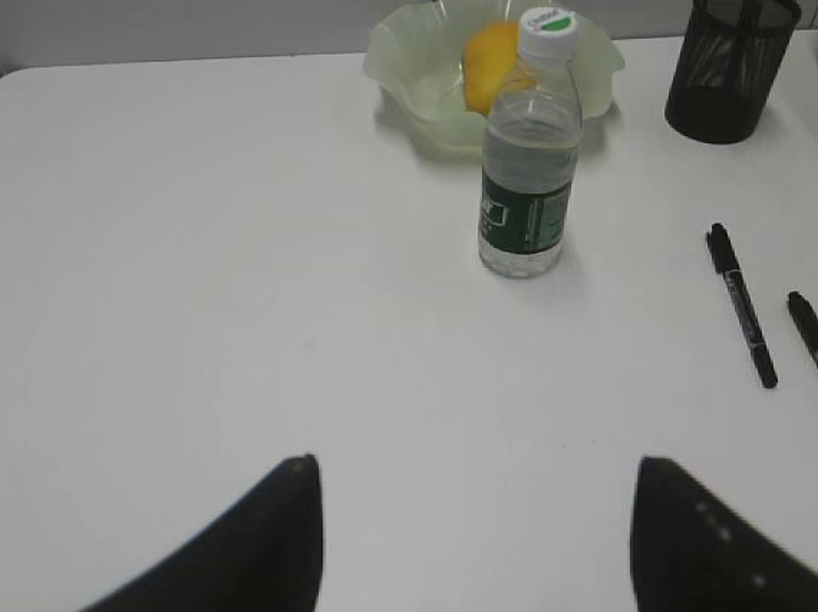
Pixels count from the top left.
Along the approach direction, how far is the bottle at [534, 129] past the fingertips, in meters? 0.317 meters.
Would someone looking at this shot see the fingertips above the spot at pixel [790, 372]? No.
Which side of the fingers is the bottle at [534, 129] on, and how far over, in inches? 1.5 inches to the right.
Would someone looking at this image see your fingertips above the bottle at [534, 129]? No.
